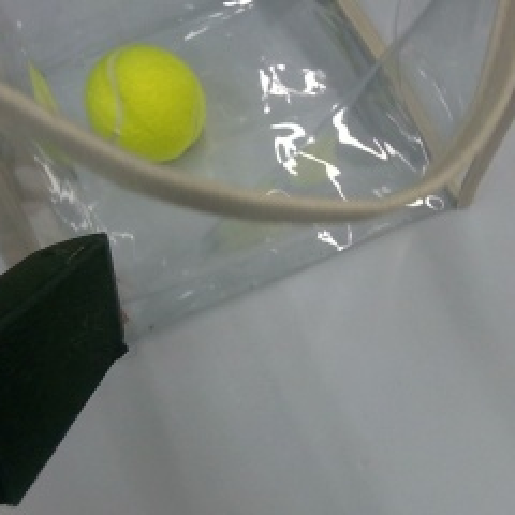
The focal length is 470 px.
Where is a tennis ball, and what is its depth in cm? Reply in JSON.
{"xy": [144, 101], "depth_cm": 25.5}
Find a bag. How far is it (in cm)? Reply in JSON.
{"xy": [365, 91], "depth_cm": 32.0}
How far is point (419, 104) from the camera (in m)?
0.316
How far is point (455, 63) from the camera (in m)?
0.327
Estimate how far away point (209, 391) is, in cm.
27.0
